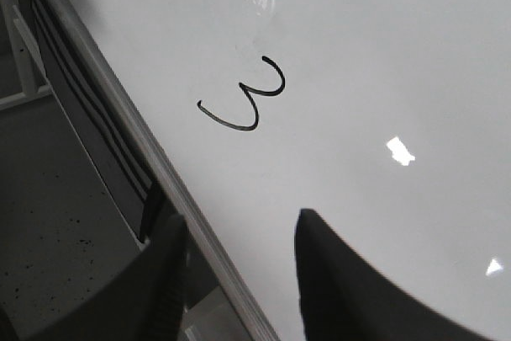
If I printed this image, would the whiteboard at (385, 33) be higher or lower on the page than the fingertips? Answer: higher
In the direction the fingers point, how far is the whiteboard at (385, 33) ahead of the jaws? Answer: 0.194 m
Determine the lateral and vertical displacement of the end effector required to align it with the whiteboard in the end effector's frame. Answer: 0.100 m to the right, 0.033 m up
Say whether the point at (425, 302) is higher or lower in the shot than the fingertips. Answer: lower
